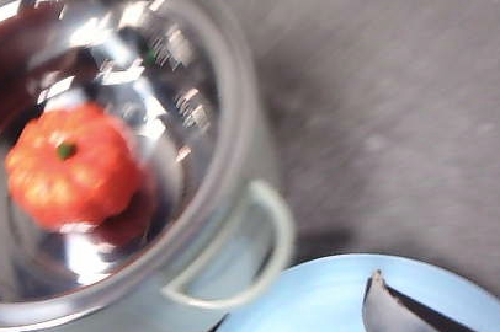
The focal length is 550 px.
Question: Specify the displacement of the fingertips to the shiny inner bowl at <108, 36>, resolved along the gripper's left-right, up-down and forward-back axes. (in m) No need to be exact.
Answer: Left: 0.04 m, then up: 0.03 m, then forward: 0.27 m

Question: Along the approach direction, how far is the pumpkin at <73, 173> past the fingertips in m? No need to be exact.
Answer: About 0.19 m

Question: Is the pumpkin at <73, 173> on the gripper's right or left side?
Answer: Left

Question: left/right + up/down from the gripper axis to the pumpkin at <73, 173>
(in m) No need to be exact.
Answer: Left: 0.06 m, then down: 0.04 m

